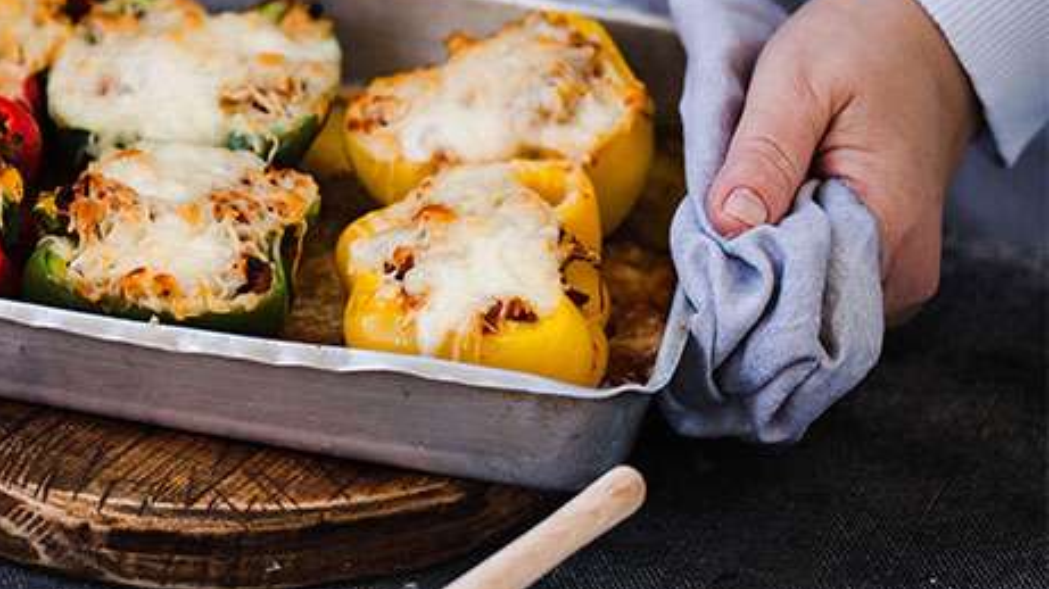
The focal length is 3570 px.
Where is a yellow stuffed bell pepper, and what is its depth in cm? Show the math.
Location: (510, 110)
Edges: (347, 123), (649, 101)
Apparent size = √((649 − 347)² + (123 − 101)²) = 303 px
Real size ≈ 9.3 cm
Distance = focal length × real size / apparent size = 3570 × 9.3 / 303 = 109.6 cm
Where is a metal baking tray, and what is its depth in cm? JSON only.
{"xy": [185, 355], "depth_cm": 97.5}
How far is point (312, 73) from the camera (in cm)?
111.2
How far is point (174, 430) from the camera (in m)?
1.008
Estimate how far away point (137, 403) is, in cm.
100.0
